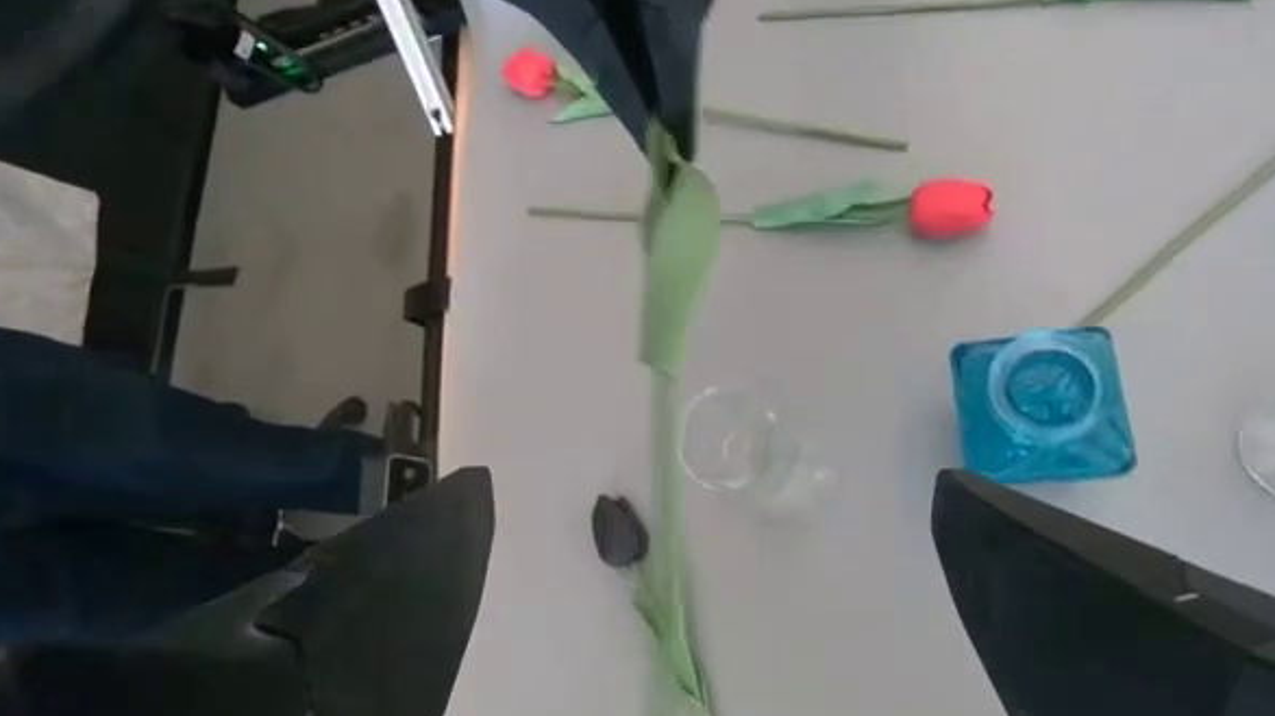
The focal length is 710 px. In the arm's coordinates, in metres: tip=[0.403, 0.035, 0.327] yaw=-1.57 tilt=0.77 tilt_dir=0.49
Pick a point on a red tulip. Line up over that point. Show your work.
Red tulip: at (947, 214)
Where the gripper would land: (914, 566)
Error right in the picture: about 0.041 m
Error up in the picture: about 0.195 m
Picture right, in the arm's axes = (cos(yaw), sin(yaw)) = (cos(-1.57), sin(-1.57)) = (0.001, -1.000)
Picture up, in the arm's axes = (-sin(yaw), cos(yaw)) = (1.000, 0.001)
Move = error right * picture right + error up * picture up = 0.041 * (0.001, -1.000) + 0.195 * (1.000, 0.001) = (0.195, -0.041) m
Target = tip + move = (0.403, 0.035) + (0.195, -0.041) = (0.598, -0.006) m
Distance to move = sqrt(0.195^2 + (-0.041)^2) = 0.199 m
Already lined up (within 0.02 m)? 0.199 >= 0.02, so no
